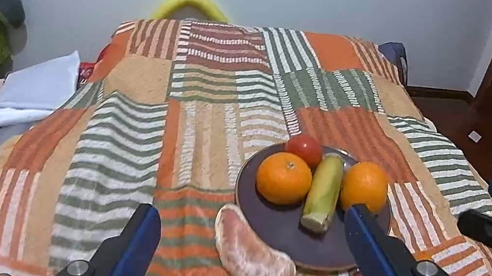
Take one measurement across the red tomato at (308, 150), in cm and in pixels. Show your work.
Physical span ≈ 4.9 cm
Edges: (290, 138), (321, 159)
Span in the image = sqrt((321 - 290)^2 + (159 - 138)^2) = 37 px
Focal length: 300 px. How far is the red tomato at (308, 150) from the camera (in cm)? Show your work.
Distance from the camera = focal length * physical span / span in the image = 300 * 4.9 / 37 = 39.7 cm
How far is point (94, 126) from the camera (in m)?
0.37
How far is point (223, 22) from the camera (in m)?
1.36
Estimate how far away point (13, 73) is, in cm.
72.3
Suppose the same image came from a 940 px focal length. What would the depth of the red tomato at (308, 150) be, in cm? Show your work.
Distance from the camera = focal length * physical span / span in the image = 940 * 4.9 / 37 = 124.5 cm
